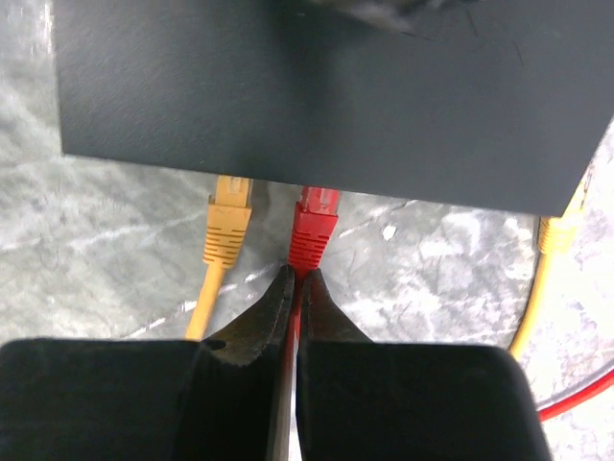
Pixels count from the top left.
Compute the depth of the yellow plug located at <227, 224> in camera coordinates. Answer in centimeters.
12.7 cm.
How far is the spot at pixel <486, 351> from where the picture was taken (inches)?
The depth is 1.3 in.
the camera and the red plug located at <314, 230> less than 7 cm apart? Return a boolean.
False
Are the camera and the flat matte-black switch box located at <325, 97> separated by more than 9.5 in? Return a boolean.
False
